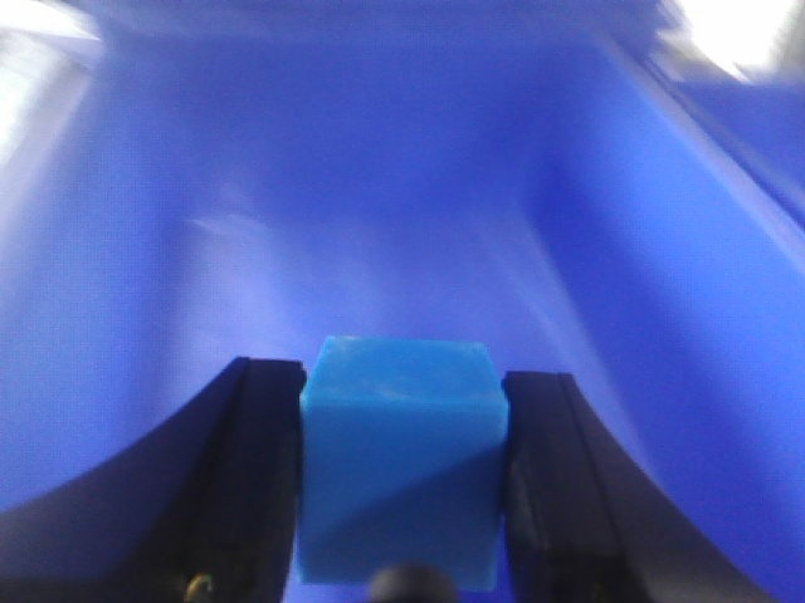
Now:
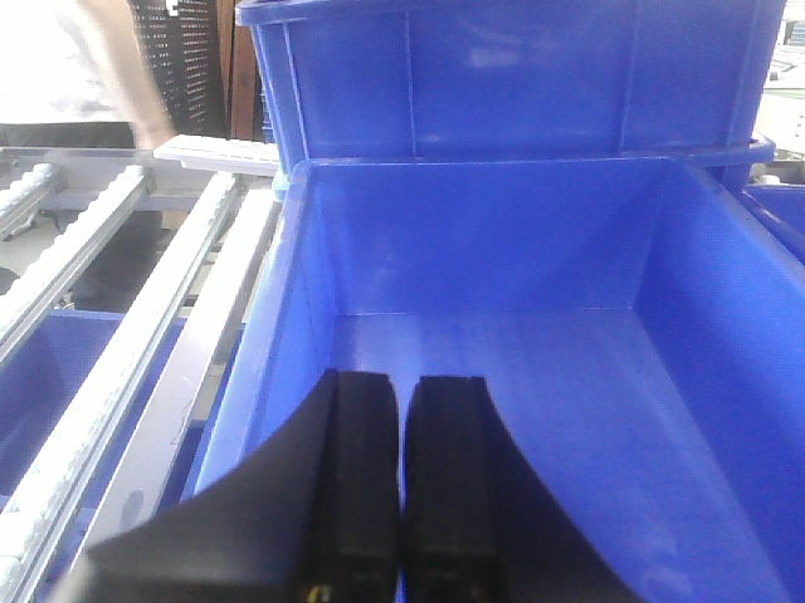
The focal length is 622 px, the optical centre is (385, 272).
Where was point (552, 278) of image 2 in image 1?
[434, 177]
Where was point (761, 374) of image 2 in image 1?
[669, 285]
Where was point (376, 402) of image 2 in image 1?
on the gripper
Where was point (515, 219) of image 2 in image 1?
[387, 103]
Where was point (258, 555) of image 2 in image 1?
on the gripper
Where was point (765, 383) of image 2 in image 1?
[673, 295]
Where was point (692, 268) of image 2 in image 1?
[591, 160]
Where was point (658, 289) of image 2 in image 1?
[551, 187]
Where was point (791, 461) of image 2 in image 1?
[702, 386]
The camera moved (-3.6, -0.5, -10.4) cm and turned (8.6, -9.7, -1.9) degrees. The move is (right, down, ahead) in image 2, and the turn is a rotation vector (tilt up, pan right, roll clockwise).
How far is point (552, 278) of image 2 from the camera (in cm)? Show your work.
In image 1: (434, 177)
Lens distortion: small
With the camera's turn undone = (434, 177) rotated by (-8.6, 9.7, 1.9) degrees = (543, 273)
Parallax in x = 543 - 552 = -9 px, too small to triangulate
Depth by eye ≈ 60.9 cm
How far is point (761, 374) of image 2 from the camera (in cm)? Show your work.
In image 1: (669, 285)
Lens distortion: small
With the camera's turn undone = (669, 285) rotated by (-8.6, 9.7, 1.9) degrees = (812, 398)
Parallax in x = 812 - 761 = 51 px
Pixels from centre = 812 - 385 = 427 px
Depth = (focal length × move right - pixels from centre × move ahead) / parallax = (622 × (-3.6) - 427 × (-10.4)) / 51 = (-2239.2 - (-4440.8)) / 51 = 2201.6 / 51 = 43.2 cm
